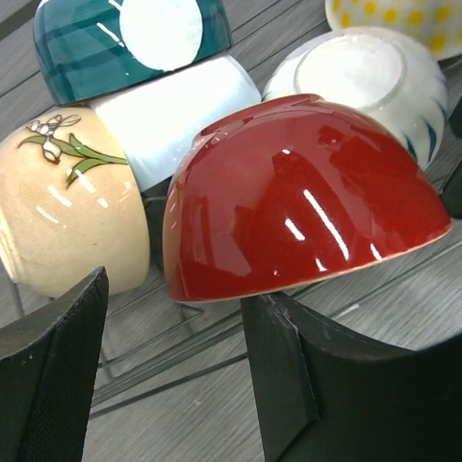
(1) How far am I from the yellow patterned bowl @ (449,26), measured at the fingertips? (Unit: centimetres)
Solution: Approximately 22.8 centimetres.
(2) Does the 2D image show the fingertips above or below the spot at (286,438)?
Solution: In the 2D image, the fingertips are above the spot at (286,438).
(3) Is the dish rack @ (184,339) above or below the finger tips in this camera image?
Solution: In the camera image, the dish rack @ (184,339) is below the finger tips.
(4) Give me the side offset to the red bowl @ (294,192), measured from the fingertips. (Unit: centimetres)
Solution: Maybe 3.8 centimetres right.
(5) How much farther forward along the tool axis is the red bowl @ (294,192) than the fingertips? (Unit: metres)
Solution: Approximately 0.007 metres.
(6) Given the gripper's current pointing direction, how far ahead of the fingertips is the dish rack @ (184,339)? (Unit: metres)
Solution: It's 0.029 metres.
